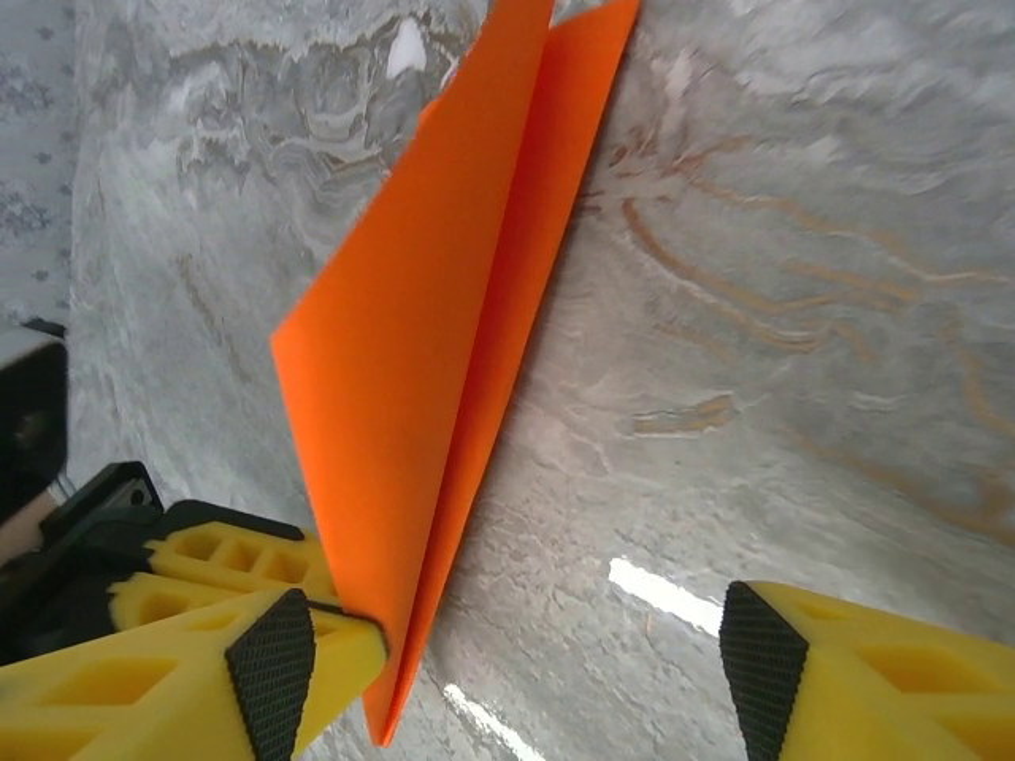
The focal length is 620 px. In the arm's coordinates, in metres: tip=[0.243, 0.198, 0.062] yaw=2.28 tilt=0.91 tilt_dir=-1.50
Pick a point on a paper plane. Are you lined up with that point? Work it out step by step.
Paper plane: at (430, 351)
Spot straight below the gripper: (690, 557)
Error right in the picture ~ -0.038 m
Error up in the picture ~ 0.045 m
Picture right, in the arm's axes = (cos(yaw), sin(yaw)) = (cos(2.28), sin(2.28)) = (-0.651, 0.759)
Picture up, in the arm's axes = (-sin(yaw), cos(yaw)) = (-0.759, -0.651)
Move = error right * picture right + error up * picture up = -0.038 * (-0.651, 0.759) + 0.045 * (-0.759, -0.651) = (-0.009, -0.058) m
New position = tip + move = (0.243, 0.198) + (-0.009, -0.058) = (0.234, 0.140) m
Length of the move = sqrt((-0.009)**2 + (-0.058)**2) = 0.059 m
Lined up (within 0.02 m)? 0.059 >= 0.02, so no
